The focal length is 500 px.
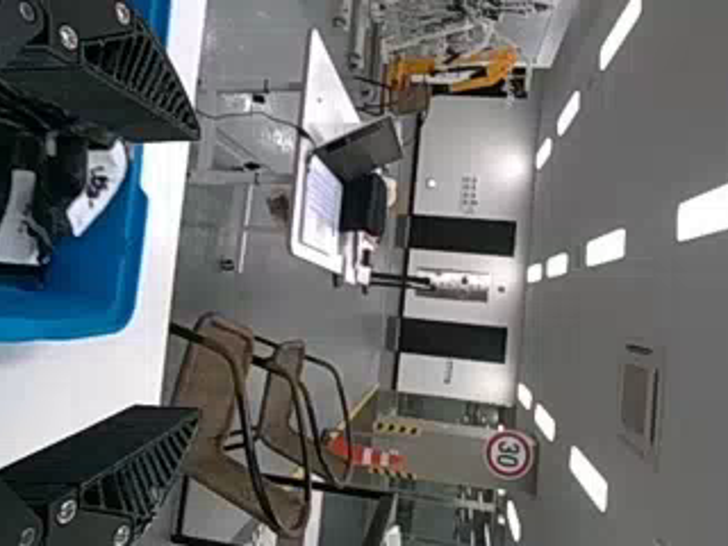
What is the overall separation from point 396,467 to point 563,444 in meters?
2.448

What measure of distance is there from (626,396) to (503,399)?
195.32 inches

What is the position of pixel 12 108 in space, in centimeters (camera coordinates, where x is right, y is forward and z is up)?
(-23.8, 33.8, 11.2)

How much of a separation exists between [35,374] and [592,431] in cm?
555.3

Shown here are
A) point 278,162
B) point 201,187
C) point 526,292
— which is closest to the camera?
point 201,187

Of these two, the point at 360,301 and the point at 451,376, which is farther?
the point at 451,376

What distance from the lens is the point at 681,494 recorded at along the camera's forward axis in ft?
10.473

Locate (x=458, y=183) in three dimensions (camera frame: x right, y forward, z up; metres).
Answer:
(1.608, 8.338, 1.527)

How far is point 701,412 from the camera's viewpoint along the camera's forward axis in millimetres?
3051

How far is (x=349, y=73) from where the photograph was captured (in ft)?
14.606

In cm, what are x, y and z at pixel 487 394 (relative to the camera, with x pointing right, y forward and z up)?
(229.5, 906.1, -224.9)

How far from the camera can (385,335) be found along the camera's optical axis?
29.858 feet

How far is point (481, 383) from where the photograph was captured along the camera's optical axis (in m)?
9.092

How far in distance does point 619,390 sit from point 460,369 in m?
4.822

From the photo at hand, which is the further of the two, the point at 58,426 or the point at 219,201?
the point at 219,201

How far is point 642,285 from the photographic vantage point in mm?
4132

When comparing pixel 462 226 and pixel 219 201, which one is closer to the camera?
pixel 219 201

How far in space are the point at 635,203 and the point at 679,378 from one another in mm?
1771

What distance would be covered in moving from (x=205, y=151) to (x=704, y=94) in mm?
3566

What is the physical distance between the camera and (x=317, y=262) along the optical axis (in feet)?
4.806

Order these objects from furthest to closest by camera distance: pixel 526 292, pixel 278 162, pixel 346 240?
pixel 526 292, pixel 278 162, pixel 346 240

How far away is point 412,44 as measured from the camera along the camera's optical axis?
5.482 meters

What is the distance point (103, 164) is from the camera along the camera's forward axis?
0.377 metres
